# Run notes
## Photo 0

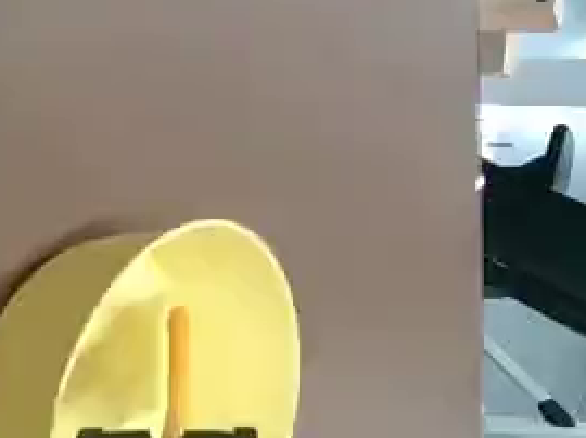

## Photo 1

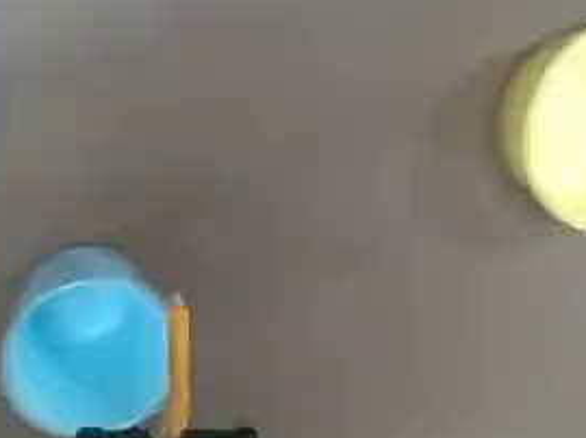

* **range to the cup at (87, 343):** 44 cm
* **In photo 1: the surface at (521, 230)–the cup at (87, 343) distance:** 27 cm
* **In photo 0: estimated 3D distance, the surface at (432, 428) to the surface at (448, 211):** 14 cm
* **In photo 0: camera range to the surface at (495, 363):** 263 cm
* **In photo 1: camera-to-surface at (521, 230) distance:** 52 cm
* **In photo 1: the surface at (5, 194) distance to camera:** 42 cm
